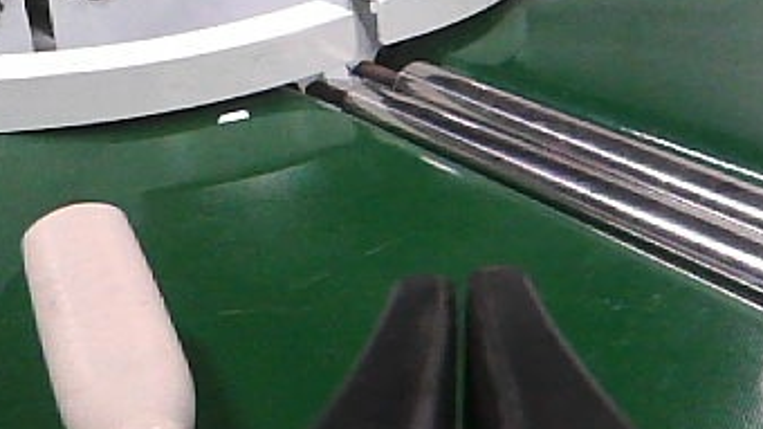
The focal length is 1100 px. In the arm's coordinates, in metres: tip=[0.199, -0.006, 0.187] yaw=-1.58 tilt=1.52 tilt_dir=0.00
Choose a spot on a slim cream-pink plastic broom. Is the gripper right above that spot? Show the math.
Slim cream-pink plastic broom: pixel (104, 324)
Where the gripper would land: (455, 353)
Offset right in the picture ≈ -0.110 m
Offset up in the picture ≈ 0.186 m
Picture right, in the arm's axes = (cos(yaw), sin(yaw)) = (cos(-1.58), sin(-1.58)) = (-0.009, -1.000)
Picture up, in the arm's axes = (-sin(yaw), cos(yaw)) = (1.000, -0.009)
Move = offset right · picture right + offset up · picture up = -0.110 · (-0.009, -1.000) + 0.186 · (1.000, -0.009) = (0.187, 0.108) m
Goal = tip + move = (0.199, -0.006) + (0.187, 0.108) = (0.386, 0.102) m
Length of the move = √(0.187² + 0.108²) = 0.216 m
Lined up (within 0.02 m)? 0.216 ≥ 0.02, so no
